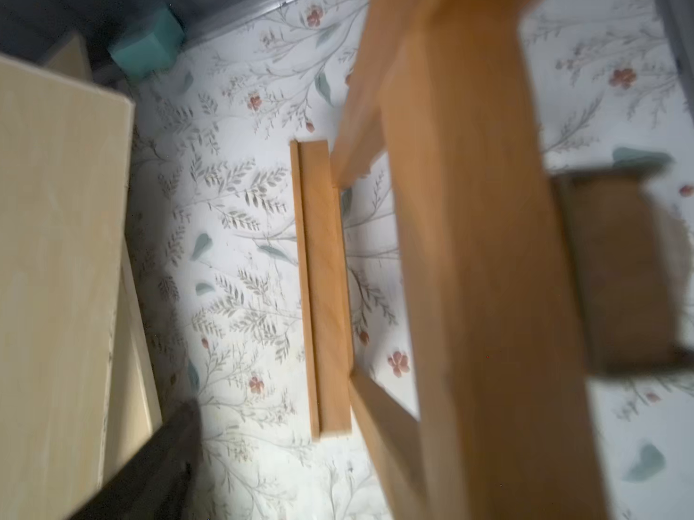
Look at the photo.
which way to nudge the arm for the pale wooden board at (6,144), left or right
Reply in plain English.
Hmm, left.
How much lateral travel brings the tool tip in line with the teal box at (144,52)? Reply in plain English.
Close to 7.3 inches to the left.
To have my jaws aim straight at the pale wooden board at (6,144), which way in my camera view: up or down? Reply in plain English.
Camera frame says up.
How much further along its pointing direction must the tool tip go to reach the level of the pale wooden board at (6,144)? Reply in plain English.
4.4 inches ahead.
